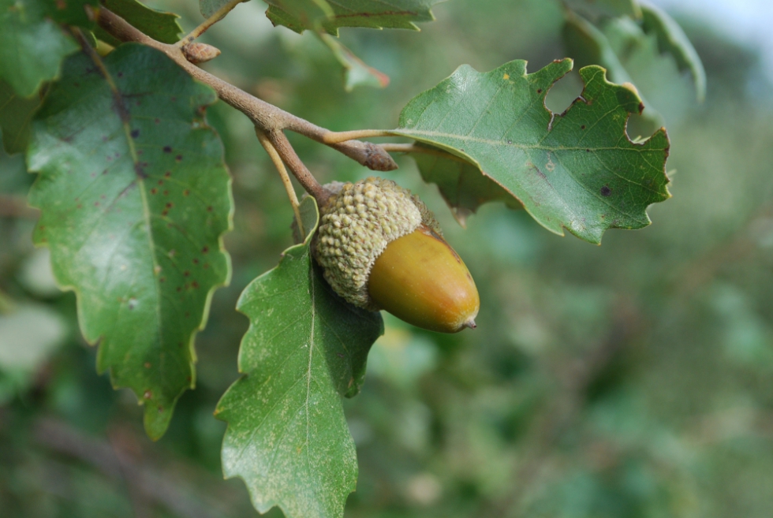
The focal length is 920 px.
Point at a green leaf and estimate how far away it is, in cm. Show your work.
Location: (134, 214)
Edge pixels: (112, 53), (159, 434)
Size in pixels = sqrt((159 - 112)**2 + (434 - 53)**2) = 384 px
Physical size ~ 4.8 cm
Depth = focal length * physical size / size in pixels = 920 * 4.8 / 384 = 11.5 cm
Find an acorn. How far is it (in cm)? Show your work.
Location: (393, 256)
Edge pixels: (326, 187), (473, 327)
Size in pixels = sqrt((473 - 326)**2 + (327 - 187)**2) = 203 px
Physical size ~ 2.9 cm
Depth = focal length * physical size / size in pixels = 920 * 2.9 / 203 = 13.1 cm
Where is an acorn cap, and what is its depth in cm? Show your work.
Location: (364, 232)
Edge pixels: (330, 284), (396, 184)
Size in pixels = sqrt((396 - 330)**2 + (284 - 184)**2) = 120 px
Physical size ~ 1.7 cm
Depth = focal length * physical size / size in pixels = 920 * 1.7 / 120 = 13.0 cm
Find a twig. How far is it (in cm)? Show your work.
Location: (255, 109)
Edge pixels: (92, 12), (388, 170)
Size in pixels = sqrt((388 - 92)**2 + (170 - 12)**2) = 336 px
Physical size ~ 4.6 cm
Depth = focal length * physical size / size in pixels = 920 * 4.6 / 336 = 12.6 cm
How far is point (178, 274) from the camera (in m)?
0.113
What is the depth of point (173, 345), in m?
0.114
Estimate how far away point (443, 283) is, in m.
0.129
